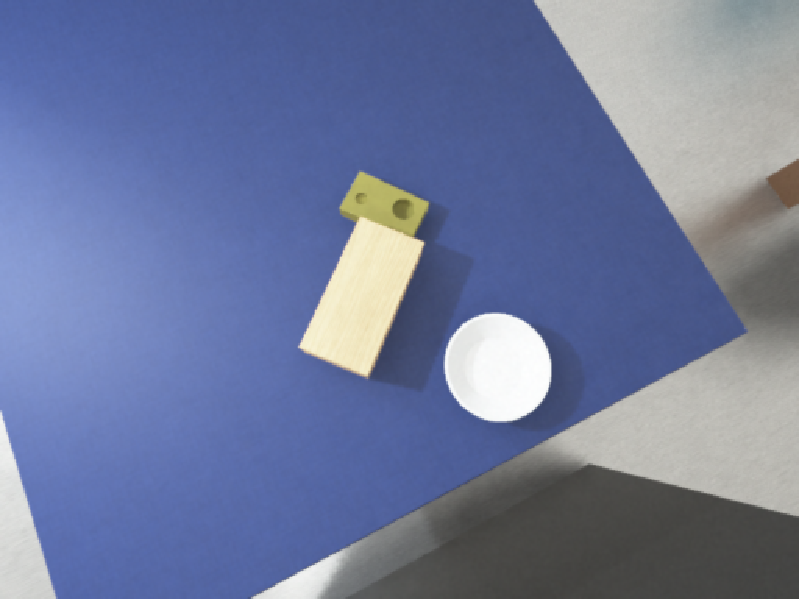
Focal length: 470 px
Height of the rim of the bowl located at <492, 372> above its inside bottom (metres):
0.02
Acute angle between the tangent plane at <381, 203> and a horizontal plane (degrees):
0
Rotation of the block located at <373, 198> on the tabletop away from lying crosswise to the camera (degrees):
26
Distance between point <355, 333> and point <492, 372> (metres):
0.17
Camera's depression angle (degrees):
76
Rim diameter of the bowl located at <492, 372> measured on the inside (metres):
0.12
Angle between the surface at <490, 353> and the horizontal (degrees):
0
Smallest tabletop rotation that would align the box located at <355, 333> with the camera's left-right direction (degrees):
68
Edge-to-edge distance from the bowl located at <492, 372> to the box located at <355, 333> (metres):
0.07
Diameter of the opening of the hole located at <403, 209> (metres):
0.03
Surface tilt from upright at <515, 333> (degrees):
46
